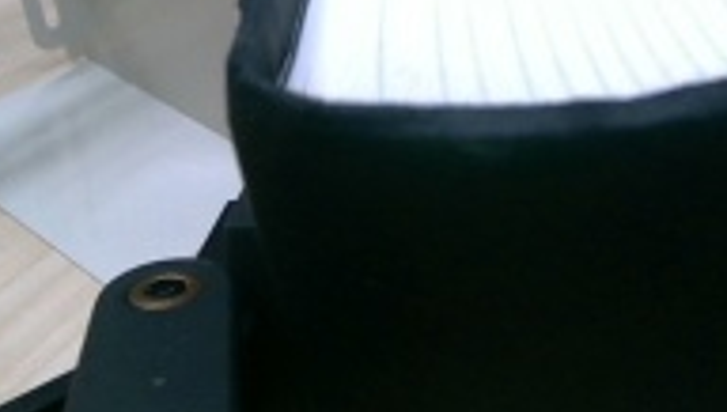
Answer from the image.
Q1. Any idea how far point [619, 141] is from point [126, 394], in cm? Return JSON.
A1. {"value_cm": 4.2}

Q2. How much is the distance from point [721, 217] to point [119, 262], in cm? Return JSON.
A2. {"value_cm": 28.1}

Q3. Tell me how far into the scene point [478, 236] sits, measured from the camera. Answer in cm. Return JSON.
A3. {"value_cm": 5.1}

